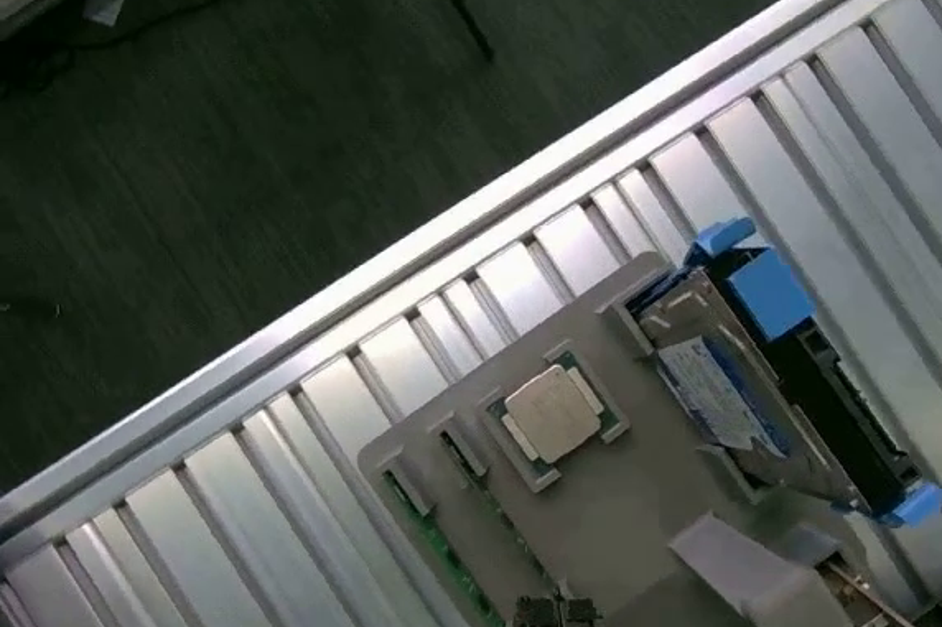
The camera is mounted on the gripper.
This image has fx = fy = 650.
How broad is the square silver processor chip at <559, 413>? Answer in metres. 0.049 m
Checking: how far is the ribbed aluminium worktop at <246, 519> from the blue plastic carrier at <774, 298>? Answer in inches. 12.0 in
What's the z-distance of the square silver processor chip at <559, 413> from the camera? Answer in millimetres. 350 mm
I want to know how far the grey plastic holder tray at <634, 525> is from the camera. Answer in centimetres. 36.2 cm
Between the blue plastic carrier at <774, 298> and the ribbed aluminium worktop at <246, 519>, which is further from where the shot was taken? the ribbed aluminium worktop
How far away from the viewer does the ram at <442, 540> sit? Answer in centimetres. 35.2 cm
